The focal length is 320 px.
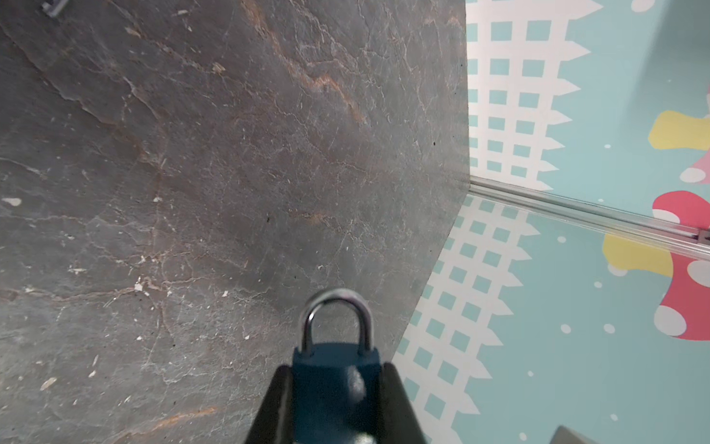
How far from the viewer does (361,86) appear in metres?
0.303

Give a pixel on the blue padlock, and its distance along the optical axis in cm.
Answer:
(327, 387), 8.4 cm

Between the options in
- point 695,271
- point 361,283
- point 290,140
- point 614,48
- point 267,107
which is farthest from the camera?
point 695,271

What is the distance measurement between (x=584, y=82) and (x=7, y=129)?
0.651 meters

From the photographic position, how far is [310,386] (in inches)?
3.31

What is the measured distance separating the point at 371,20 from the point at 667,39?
406 millimetres

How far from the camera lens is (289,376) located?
0.283ft

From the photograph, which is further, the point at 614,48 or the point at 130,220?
the point at 614,48

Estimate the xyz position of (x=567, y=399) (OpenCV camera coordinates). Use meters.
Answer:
(0.344, 0.271, 0.577)

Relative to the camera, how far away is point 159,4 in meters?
0.144

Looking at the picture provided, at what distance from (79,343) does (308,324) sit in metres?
0.147

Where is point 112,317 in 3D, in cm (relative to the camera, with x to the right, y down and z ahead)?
(-13.4, 4.9, 17.0)

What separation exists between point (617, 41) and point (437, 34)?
252 mm

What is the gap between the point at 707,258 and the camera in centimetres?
62.1

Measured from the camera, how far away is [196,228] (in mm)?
197

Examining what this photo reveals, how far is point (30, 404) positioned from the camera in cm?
14.9

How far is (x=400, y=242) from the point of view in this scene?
1.645 ft

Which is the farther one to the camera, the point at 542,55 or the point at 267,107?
the point at 542,55
